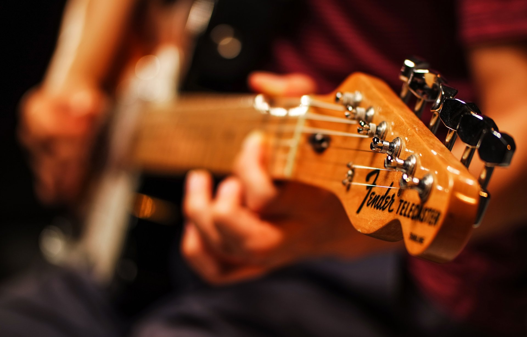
(1) How far off is the fender logo from whoever took this picture?
(A) 2.6 inches (B) 1.2 inches (C) 5.5 inches (D) 11.7 inches
Solution: D
